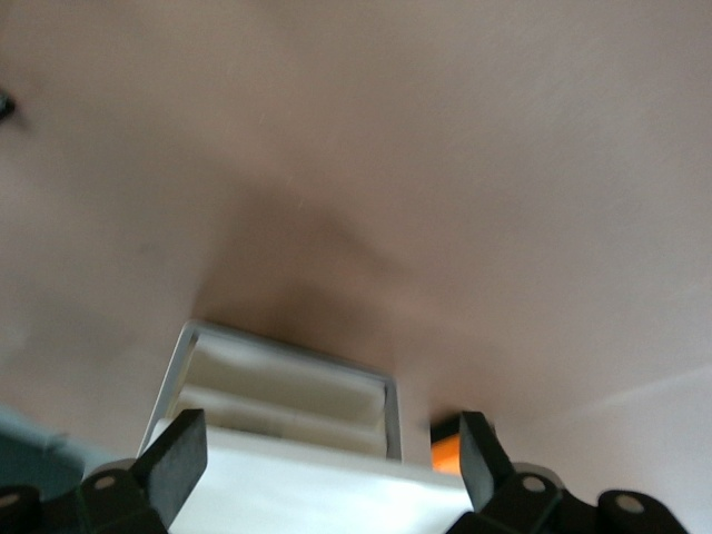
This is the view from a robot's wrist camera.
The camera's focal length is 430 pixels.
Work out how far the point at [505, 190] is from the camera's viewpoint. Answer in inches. 15.1 inches
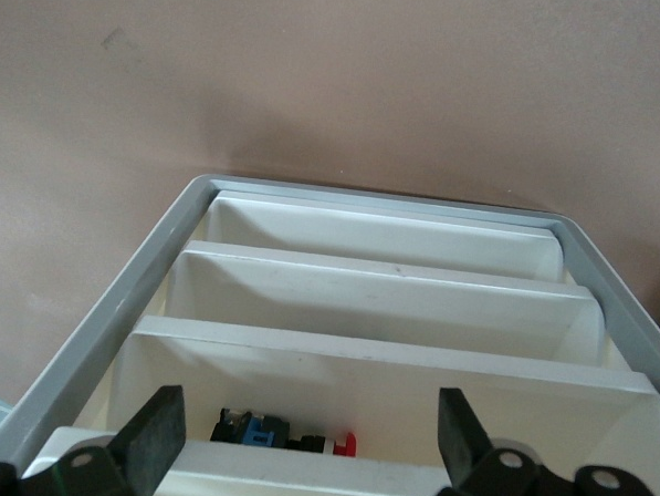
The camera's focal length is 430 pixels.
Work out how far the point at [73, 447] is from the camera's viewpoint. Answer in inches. 5.7 inches
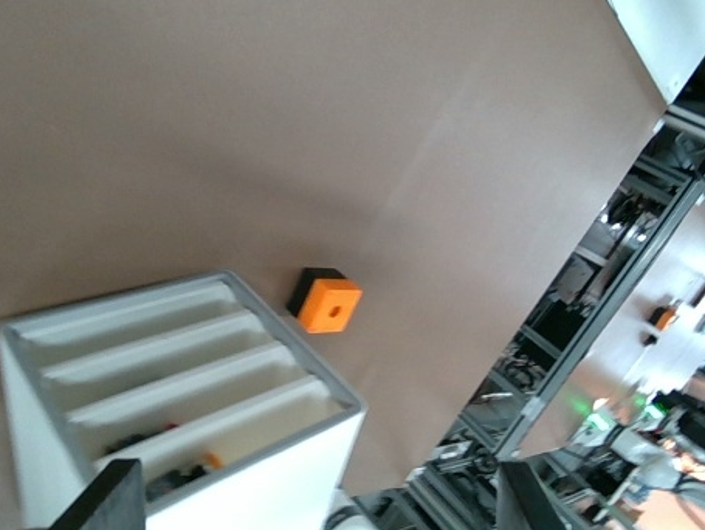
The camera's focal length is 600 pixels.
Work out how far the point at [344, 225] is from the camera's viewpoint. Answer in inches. 36.2 inches
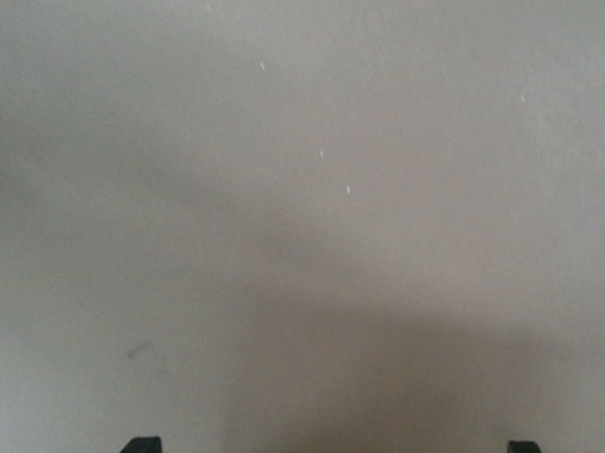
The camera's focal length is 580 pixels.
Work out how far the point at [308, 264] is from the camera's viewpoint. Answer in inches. 14.0 inches
